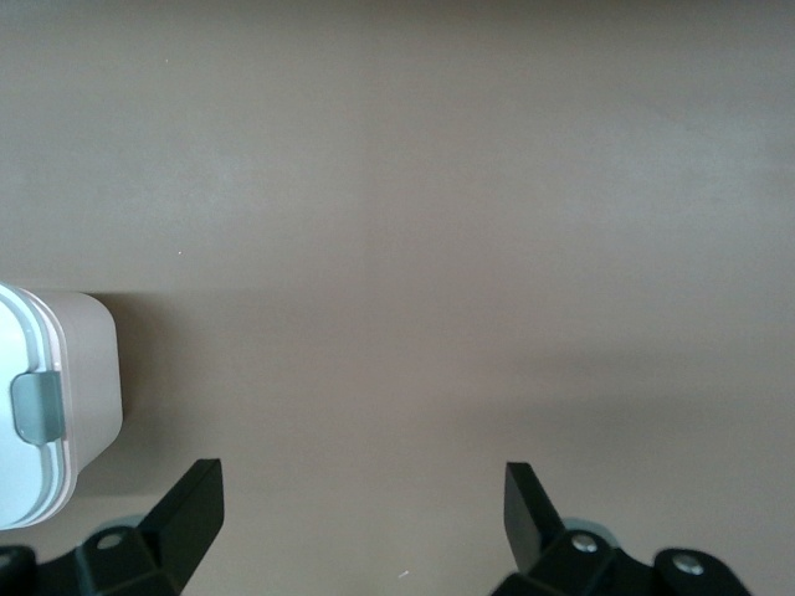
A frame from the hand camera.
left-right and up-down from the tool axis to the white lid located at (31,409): Left by 31.3 cm and down by 6.6 cm.
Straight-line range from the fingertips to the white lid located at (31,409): 40.9 cm.
